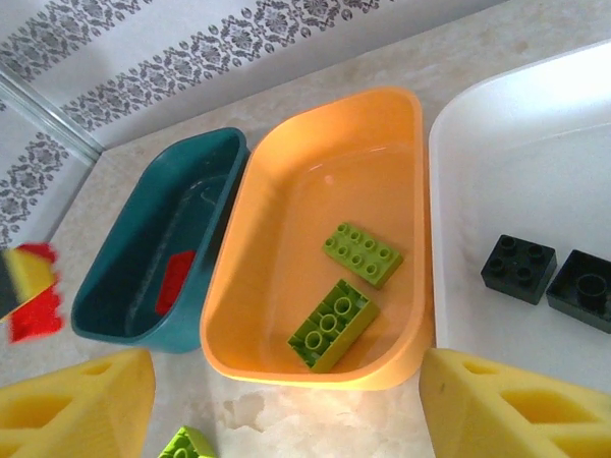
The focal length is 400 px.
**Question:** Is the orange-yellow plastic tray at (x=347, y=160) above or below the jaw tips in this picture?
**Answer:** above

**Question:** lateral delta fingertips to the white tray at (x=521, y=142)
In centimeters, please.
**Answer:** 18.1 cm right

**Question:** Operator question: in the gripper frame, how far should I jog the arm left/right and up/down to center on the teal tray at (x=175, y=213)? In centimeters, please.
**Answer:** 13.9 cm left, then 14.4 cm down

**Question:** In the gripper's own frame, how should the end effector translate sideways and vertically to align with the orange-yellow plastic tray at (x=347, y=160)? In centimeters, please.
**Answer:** 6.3 cm right, then 4.9 cm down

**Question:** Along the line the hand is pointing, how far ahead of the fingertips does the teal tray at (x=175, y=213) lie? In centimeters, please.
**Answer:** approx. 39.5 cm

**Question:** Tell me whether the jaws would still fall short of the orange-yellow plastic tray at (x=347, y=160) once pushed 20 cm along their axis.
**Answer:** yes

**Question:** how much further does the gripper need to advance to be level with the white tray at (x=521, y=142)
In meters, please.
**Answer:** approx. 0.228 m

